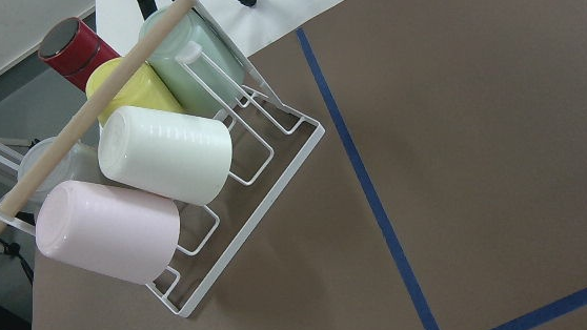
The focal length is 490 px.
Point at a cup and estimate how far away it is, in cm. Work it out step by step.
Pixel: (171, 156)
Edges: (101, 136), (228, 168)
Span in pixels = √((228 − 101)² + (168 − 136)²) = 131 px
Actual span ≈ 9.9 cm
Depth = focal length × actual span / span in pixels = 490 × 9.9 / 131 = 37.0 cm
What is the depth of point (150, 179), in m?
0.373
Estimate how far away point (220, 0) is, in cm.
85.5
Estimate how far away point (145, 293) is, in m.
0.490
